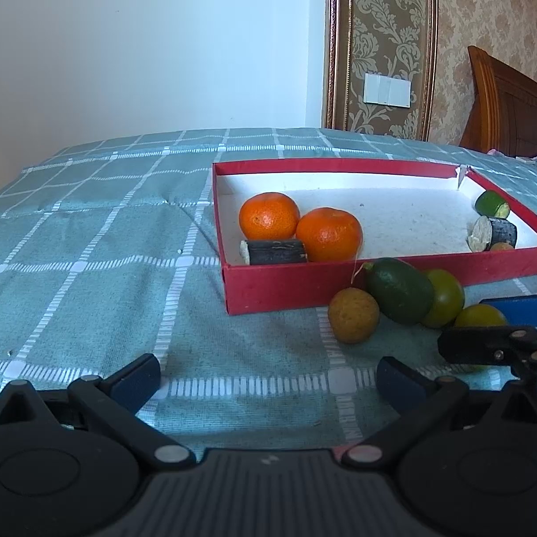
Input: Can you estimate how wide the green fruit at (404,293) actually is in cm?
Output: 2.9 centimetres wide.
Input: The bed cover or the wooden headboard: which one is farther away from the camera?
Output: Farther: the wooden headboard
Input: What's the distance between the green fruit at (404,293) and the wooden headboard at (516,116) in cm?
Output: I get 139.4 centimetres.
